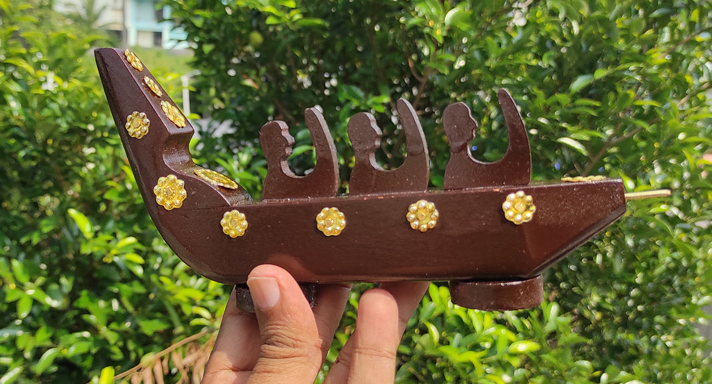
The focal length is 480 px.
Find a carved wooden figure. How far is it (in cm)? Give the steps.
Position in the image: (376, 208)
Edge pixels: (130, 162), (611, 222)
Size in the image = sqrt((611 - 130)**2 + (222 - 162)**2) = 485 px
Physical size ~ 18.1 cm
Depth = focal length * physical size / size in the image = 480 * 18.1 / 485 = 17.9 cm
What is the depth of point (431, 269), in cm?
17.9
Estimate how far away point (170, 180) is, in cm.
19.1
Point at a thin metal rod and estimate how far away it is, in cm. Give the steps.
Position in the image: (647, 194)
Edge pixels: (624, 195), (670, 192)
Size in the image = sqrt((670 - 624)**2 + (195 - 192)**2) = 46 px
Physical size ~ 1.6 cm
Depth = focal length * physical size / size in the image = 480 * 1.6 / 46 = 16.7 cm
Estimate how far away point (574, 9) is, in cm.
26.4
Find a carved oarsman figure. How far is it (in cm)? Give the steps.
Position in the image: (483, 170)
Edge pixels: (447, 137), (530, 163)
Size in the image = sqrt((530 - 447)**2 + (163 - 137)**2) = 87 px
Physical size ~ 3.1 cm
Depth = focal length * physical size / size in the image = 480 * 3.1 / 87 = 17.1 cm
